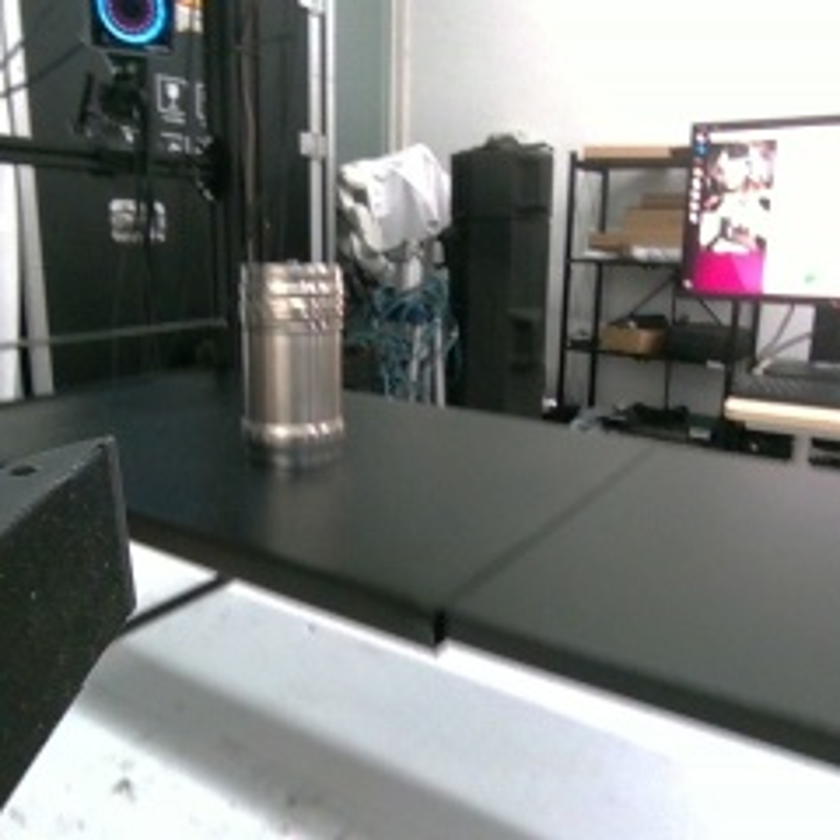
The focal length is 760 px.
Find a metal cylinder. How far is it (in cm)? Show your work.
Position in the image: (288, 288)
Opposite edges: (289, 263), (294, 466)
Size in the image = sqrt((294 - 289)^2 + (466 - 263)^2) = 203 px
Physical size: about 7.9 cm
Depth = focal length * physical size / size in the image = 760 * 7.9 / 203 = 29.6 cm
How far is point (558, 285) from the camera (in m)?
3.22
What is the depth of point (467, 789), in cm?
33.6
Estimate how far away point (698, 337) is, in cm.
290.3
